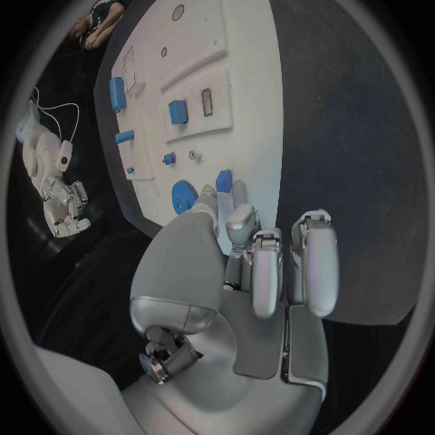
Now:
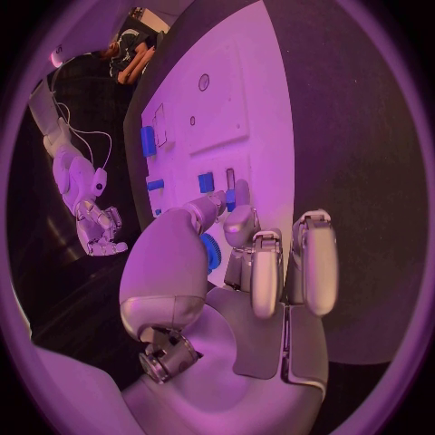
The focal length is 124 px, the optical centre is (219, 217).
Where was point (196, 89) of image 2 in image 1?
[169, 21]
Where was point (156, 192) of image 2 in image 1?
[125, 146]
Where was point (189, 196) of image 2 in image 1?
[161, 137]
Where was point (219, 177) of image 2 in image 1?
[194, 102]
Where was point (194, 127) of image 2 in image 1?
[165, 58]
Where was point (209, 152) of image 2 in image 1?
[182, 81]
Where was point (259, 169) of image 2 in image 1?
[241, 86]
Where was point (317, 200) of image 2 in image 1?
[312, 119]
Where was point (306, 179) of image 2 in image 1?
[298, 94]
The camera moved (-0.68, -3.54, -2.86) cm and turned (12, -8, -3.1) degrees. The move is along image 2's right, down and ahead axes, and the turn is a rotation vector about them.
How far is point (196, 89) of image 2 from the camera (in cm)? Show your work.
Match in image 1: (169, 21)
Lens distortion: too large to triangulate
Depth ≈ 15.1 cm
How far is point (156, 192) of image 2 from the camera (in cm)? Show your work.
Match in image 1: (125, 146)
Lens distortion: too large to triangulate
Depth ≈ 30.7 cm
